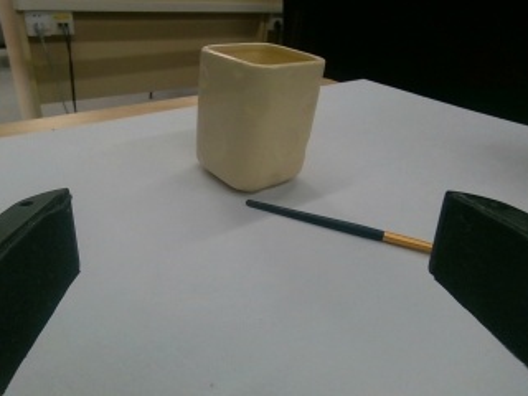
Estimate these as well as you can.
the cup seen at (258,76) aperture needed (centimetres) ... 10
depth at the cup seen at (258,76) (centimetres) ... 26
